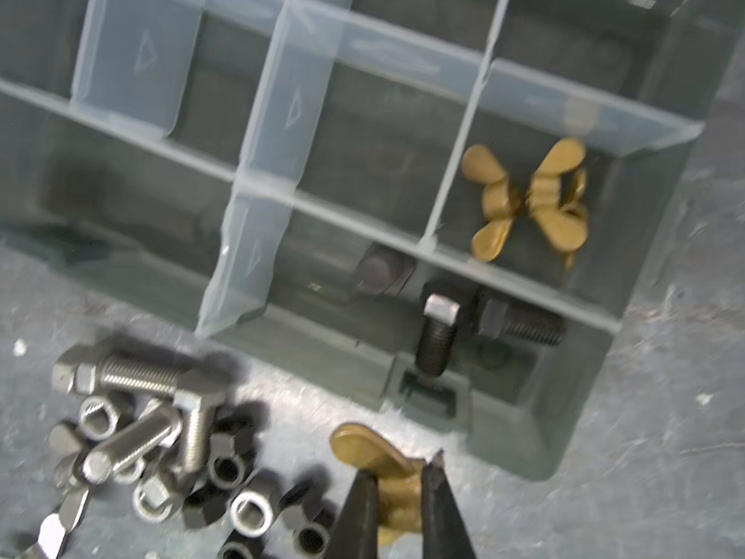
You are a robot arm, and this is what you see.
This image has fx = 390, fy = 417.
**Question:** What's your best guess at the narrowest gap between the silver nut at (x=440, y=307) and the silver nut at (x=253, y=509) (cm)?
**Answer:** About 13.3 cm

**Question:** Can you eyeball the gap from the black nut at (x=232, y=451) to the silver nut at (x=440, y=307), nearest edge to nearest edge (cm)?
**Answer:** About 11.4 cm

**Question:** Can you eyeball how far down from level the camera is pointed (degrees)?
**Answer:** About 77 deg

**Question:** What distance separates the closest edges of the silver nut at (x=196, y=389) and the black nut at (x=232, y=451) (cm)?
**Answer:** About 1.2 cm

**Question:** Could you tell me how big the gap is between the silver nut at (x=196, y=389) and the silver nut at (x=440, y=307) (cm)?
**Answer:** About 11.5 cm

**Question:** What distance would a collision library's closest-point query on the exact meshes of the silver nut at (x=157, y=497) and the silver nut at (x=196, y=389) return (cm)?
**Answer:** About 3.6 cm

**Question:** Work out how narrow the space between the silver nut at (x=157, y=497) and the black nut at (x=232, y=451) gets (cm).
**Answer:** About 1.5 cm

